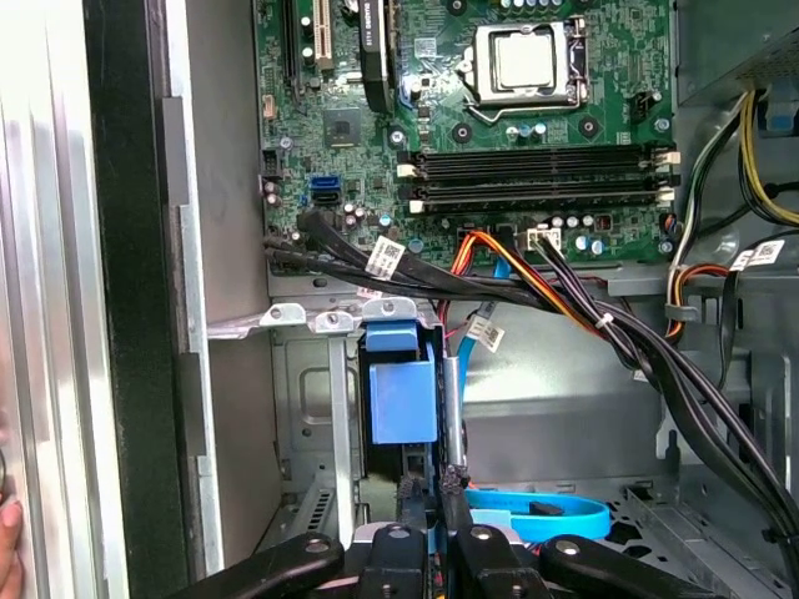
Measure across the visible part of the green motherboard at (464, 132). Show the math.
Physical span ≈ 24.3 cm
Edge pixels: (262, 132), (671, 132)
Apparent span = 671 − 262 = 409 px
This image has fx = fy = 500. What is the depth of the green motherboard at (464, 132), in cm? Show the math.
Distance = focal length × physical span ÷ apparent span = 500 × 24.3 ÷ 409 = 29.7 cm
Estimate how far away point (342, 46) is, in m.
0.29
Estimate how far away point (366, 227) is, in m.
0.29
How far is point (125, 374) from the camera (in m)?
0.14
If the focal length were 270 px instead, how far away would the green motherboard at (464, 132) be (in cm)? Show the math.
Distance = focal length × physical span ÷ apparent span = 270 × 24.3 ÷ 409 = 16.0 cm
